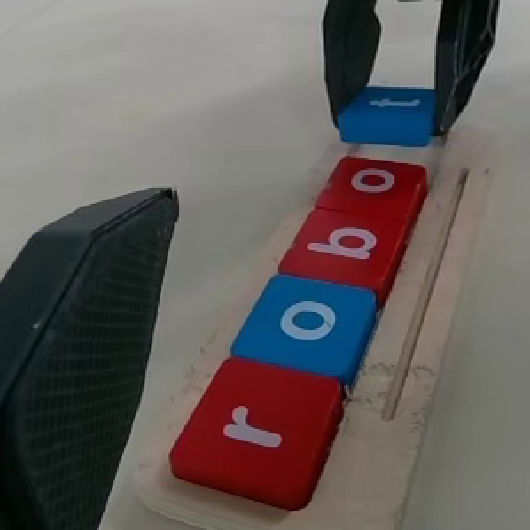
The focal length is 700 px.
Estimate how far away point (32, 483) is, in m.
0.061
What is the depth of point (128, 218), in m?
0.083
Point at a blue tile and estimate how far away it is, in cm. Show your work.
Location: (307, 325)
Edges: (253, 310), (368, 340)
Apparent span = √((368 - 253)² + (340 - 310)²) = 119 px
Real span ≈ 3.3 cm
Depth = focal length · real span / apparent span = 700 · 3.3 / 119 = 19.4 cm
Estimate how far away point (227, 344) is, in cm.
18.8
